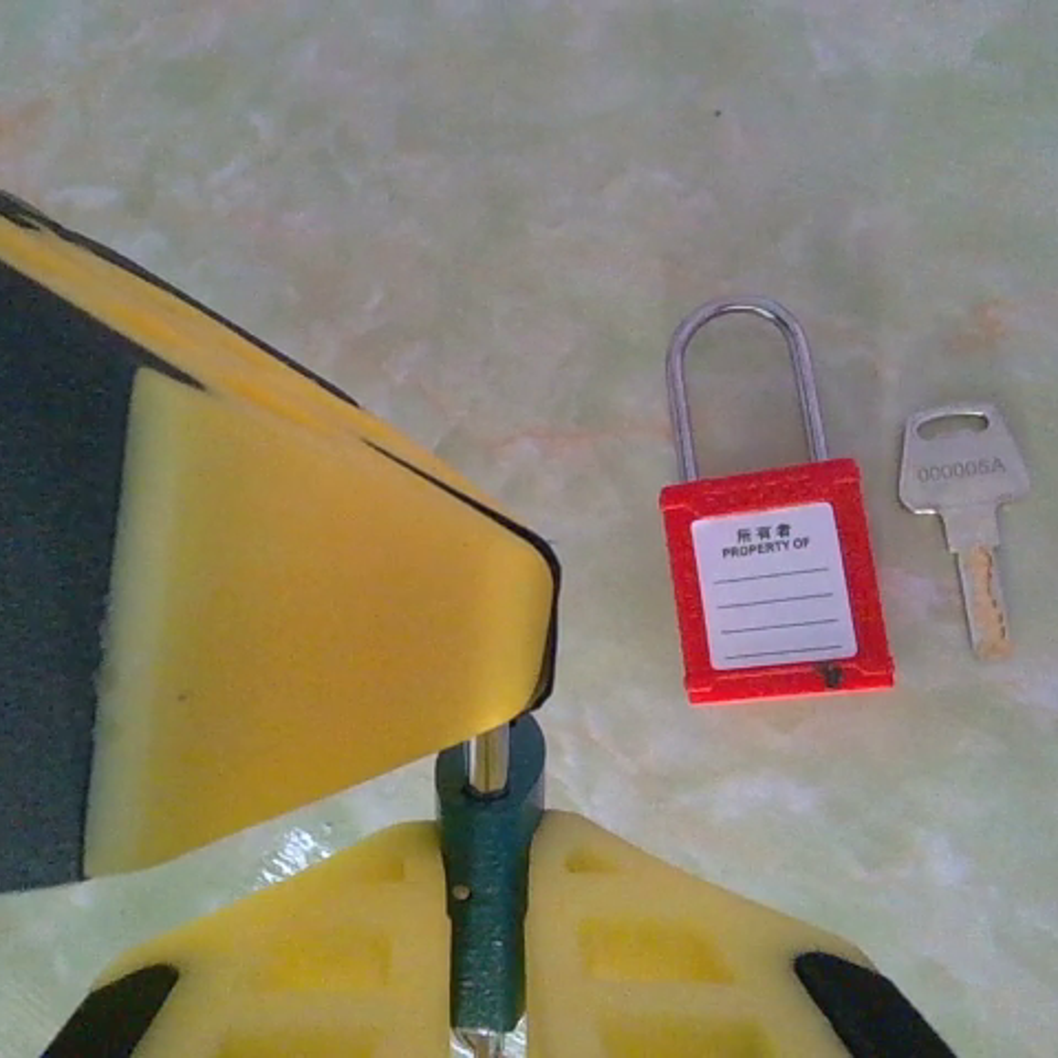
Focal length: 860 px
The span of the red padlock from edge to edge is 38mm.
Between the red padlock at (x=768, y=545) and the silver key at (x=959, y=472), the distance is 46mm.
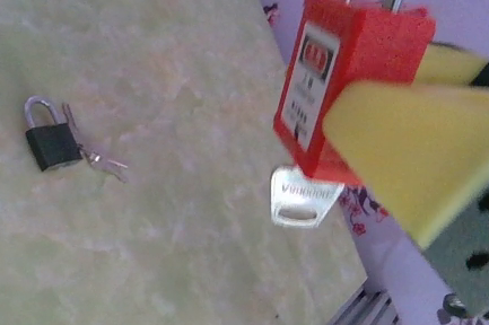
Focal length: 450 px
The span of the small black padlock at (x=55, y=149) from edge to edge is 31mm.
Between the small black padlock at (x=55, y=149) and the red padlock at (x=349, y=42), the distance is 223mm.
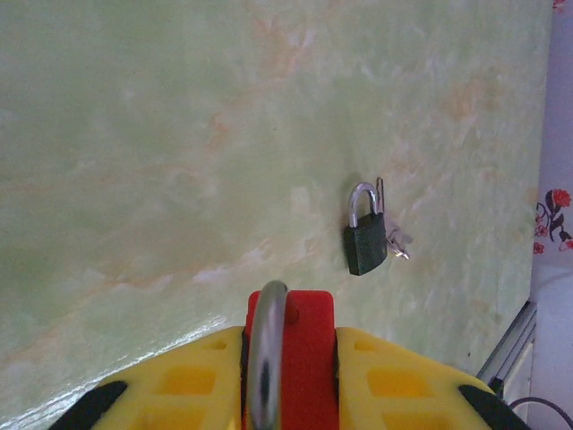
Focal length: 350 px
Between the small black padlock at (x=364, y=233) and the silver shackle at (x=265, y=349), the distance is 144mm.
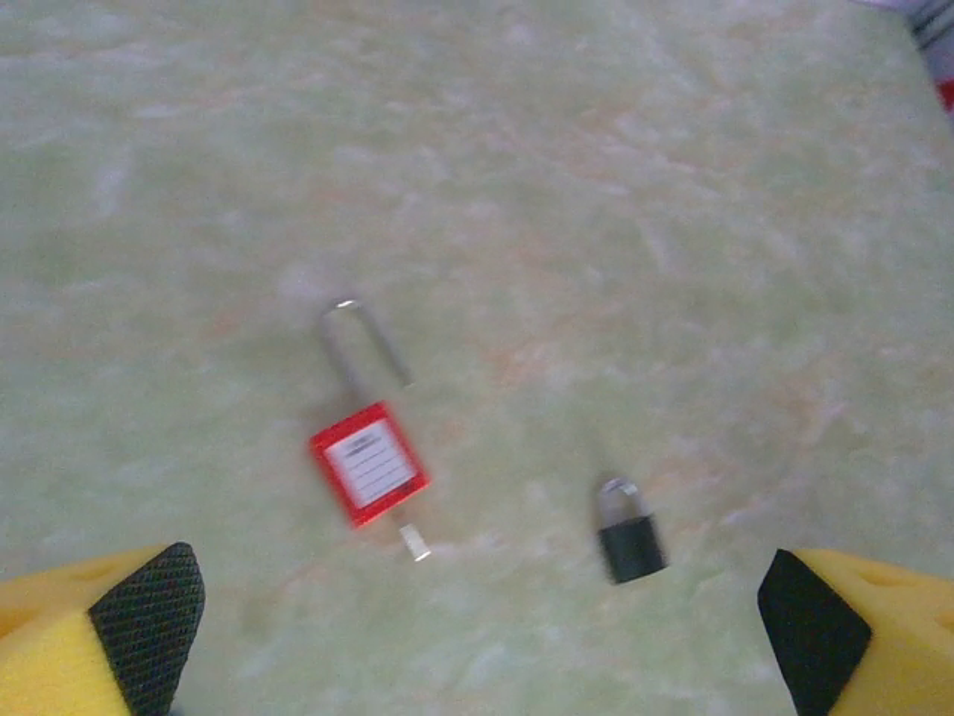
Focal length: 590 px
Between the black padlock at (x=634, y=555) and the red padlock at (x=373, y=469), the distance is 142mm.
